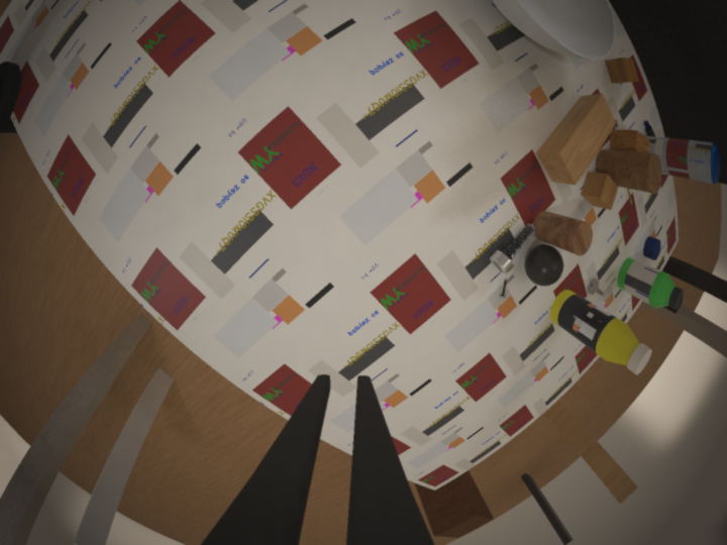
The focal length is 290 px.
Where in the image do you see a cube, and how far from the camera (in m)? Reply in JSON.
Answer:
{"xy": [599, 190], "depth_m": 0.234}

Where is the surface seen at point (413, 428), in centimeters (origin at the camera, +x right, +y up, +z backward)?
(6.4, -20.0, -33.0)

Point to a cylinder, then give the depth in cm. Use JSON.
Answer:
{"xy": [563, 232], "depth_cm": 21.9}

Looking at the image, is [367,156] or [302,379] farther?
[302,379]

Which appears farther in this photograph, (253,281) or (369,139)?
(253,281)

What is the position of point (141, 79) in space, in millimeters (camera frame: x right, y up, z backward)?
(-188, 164, -153)

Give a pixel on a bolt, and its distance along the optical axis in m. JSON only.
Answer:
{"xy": [512, 249], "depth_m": 0.249}

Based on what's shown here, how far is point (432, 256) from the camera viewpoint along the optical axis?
0.829 feet

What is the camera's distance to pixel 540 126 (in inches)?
8.92

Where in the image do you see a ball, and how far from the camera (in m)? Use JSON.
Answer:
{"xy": [543, 264], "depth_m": 0.237}

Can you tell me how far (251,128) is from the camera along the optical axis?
19.1 cm

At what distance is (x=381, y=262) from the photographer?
0.246 metres

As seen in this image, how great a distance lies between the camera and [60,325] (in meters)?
0.948

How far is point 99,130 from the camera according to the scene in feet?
0.515

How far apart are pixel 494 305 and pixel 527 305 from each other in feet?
0.169

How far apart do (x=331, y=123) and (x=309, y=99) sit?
0.088 ft

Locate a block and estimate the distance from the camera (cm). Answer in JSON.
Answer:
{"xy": [577, 139], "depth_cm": 20.2}

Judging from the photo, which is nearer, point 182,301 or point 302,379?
point 182,301

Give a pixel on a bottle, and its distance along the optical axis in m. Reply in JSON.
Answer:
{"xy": [599, 331], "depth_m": 0.229}

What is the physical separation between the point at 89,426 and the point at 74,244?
1437 millimetres

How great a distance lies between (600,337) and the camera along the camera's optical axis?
22.6cm

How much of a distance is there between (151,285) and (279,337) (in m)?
0.131

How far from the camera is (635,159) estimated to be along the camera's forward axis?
193mm
